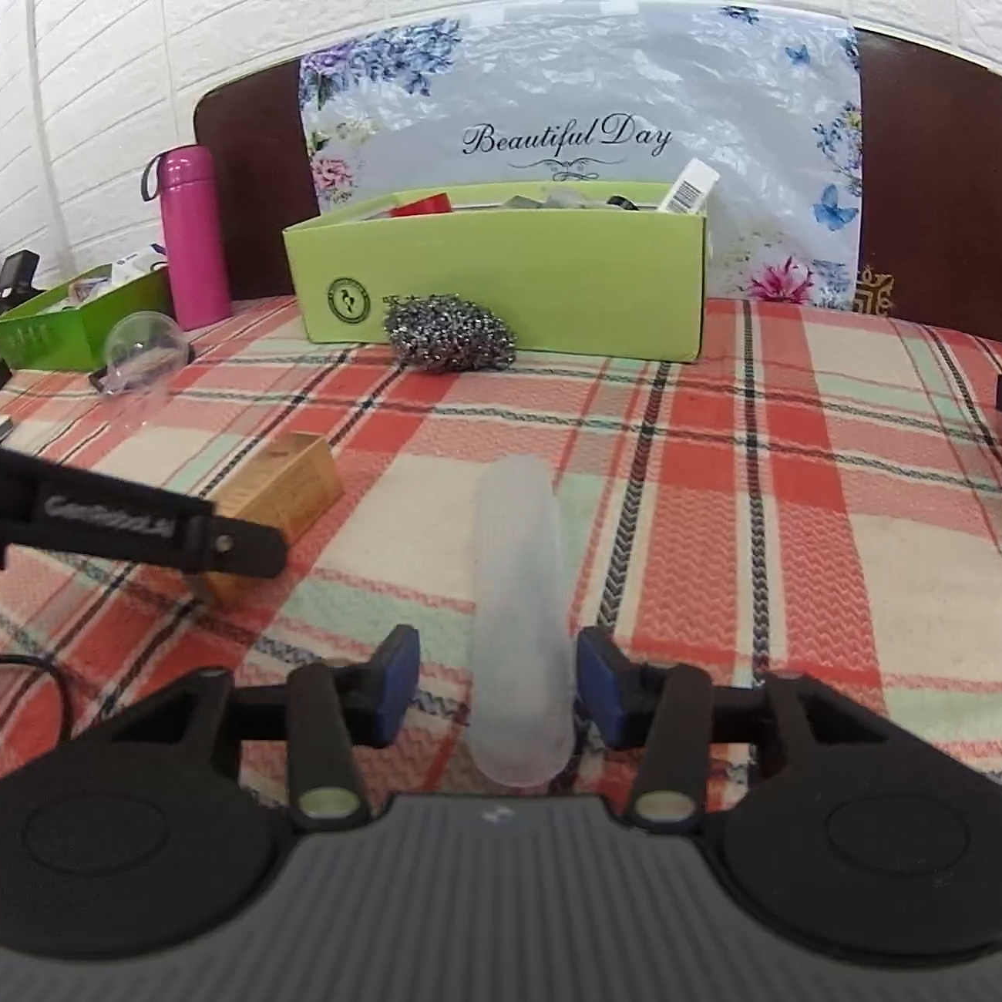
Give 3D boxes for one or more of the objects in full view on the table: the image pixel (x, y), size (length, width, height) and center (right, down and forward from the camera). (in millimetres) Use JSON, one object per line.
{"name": "white translucent tube", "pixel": [520, 729], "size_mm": [140, 30, 21], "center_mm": [5, 26, 183]}

